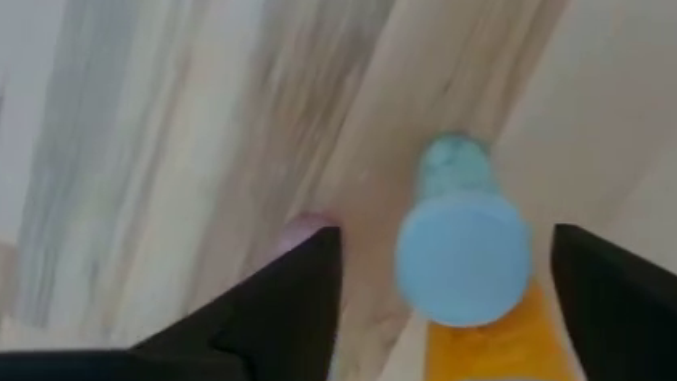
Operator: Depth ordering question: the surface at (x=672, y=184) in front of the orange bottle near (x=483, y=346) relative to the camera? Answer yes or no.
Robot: no
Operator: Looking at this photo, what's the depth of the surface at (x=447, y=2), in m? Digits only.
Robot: 0.14
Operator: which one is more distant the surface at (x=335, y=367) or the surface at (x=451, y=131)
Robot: surface at (x=335, y=367)
